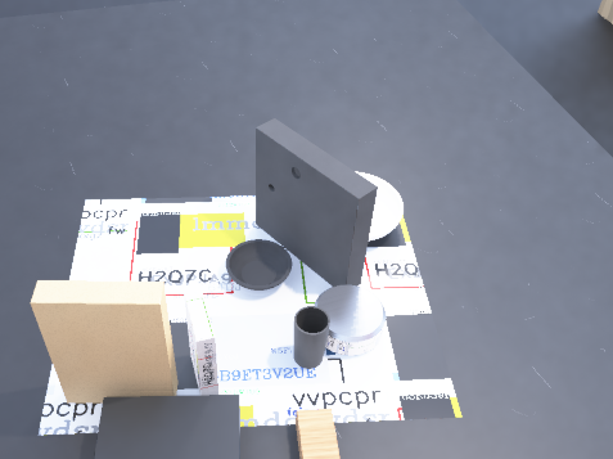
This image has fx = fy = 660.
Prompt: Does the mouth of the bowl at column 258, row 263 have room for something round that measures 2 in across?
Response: yes

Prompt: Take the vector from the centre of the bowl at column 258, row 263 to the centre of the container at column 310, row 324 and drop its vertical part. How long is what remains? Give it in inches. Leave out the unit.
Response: 5

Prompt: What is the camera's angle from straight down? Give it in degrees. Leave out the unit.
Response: 45

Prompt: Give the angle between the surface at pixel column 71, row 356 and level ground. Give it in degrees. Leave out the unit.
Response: 90

